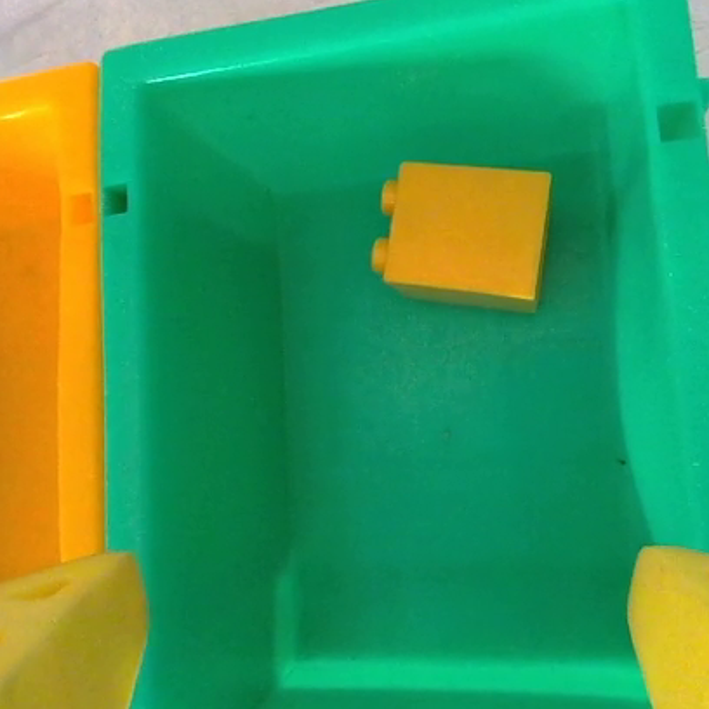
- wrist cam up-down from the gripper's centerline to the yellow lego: 1.8 cm up
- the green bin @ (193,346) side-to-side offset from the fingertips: 4.5 cm to the left
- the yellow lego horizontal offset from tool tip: 2.2 cm to the right
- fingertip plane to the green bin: 7.5 cm
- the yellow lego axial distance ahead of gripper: 9.6 cm
